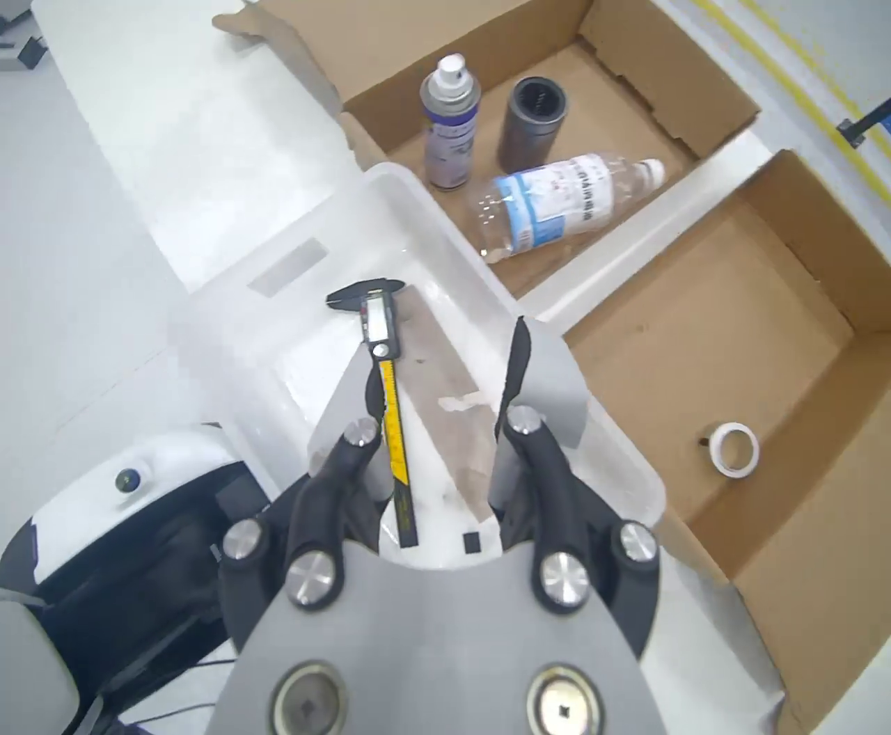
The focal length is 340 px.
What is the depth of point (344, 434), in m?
0.09
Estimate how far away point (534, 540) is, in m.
0.06
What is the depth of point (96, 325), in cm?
102.0
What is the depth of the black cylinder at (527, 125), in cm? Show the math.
True size: about 4.8 cm
Opposite edges: (503, 120), (558, 132)
Size in pixels = sqrt((558 - 503)^2 + (132 - 120)^2) = 56 px
Depth = focal length * true size / size in pixels = 340 * 4.8 / 56 = 29.1 cm
